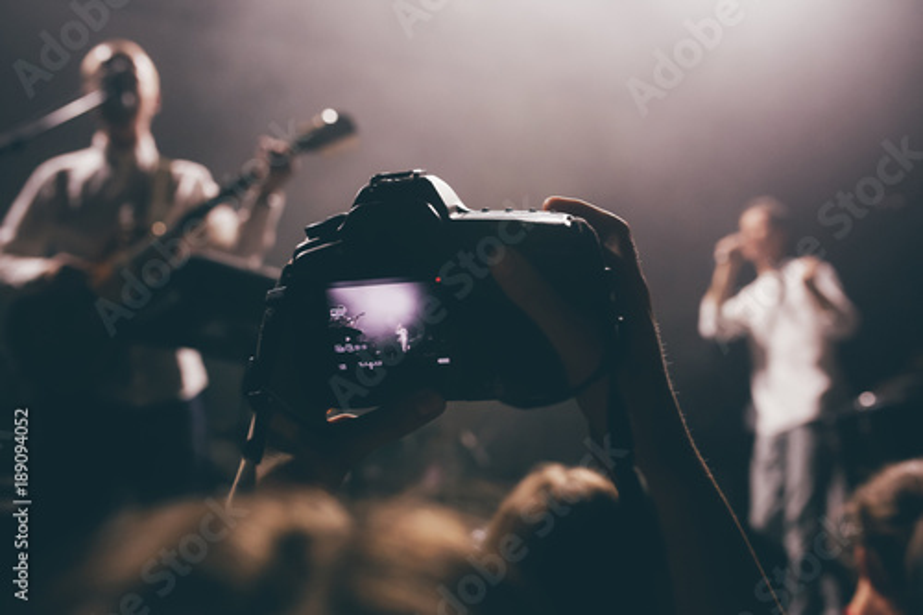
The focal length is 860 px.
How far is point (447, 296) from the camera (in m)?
0.356
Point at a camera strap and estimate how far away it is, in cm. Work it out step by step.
Position in the image: (263, 379)
Opposite edges: (253, 464), (274, 289)
Size in pixels = √((274 − 253)² + (464 − 289)²) = 176 px
Actual size ≈ 7.3 cm
Distance from the camera = focal length × actual size / size in pixels = 860 × 7.3 / 176 = 35.7 cm
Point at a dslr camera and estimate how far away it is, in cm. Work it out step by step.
Position in the image: (427, 303)
Opposite edges: (261, 333), (608, 270)
Size in pixels = √((608 − 261)² + (333 − 270)²) = 353 px
Actual size ≈ 14.7 cm
Distance from the camera = focal length × actual size / size in pixels = 860 × 14.7 / 353 = 35.8 cm
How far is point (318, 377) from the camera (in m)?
0.370
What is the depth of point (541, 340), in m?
0.356
